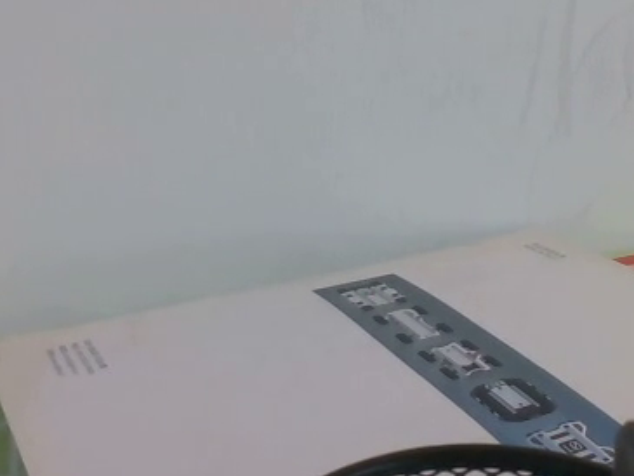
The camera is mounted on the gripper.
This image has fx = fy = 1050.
Query: From where this photo was taken, how far away is the spot at <449, 341>?
Options: 22.7 cm | 43.9 cm | 11.8 cm
Result: 43.9 cm
Query: Assess if the spot at <124, 127> is at a larger distance from the camera than the spot at <323, 379>.
Options: No | Yes
Result: Yes
Query: What's the range from the camera to the spot at <476, 398>?
Options: 85.0 cm | 8.3 cm | 39.1 cm | 18.0 cm
Result: 39.1 cm
Query: Does the gap between the lens and the spot at <287, 230> exceed 30 cm?
Options: No | Yes
Result: Yes
Query: How far from the spot at <440, 299> is the spot at <449, 341>?
Options: 4.5 cm | 2.5 cm
Result: 4.5 cm
Query: Camera-to-spot at <440, 299> range?
Options: 134.2 cm | 48.1 cm | 67.7 cm | 95.3 cm
Result: 48.1 cm
Query: For this image, determine the depth of the spot at <105, 33>.
Options: 48.0 cm | 67.6 cm
Result: 48.0 cm
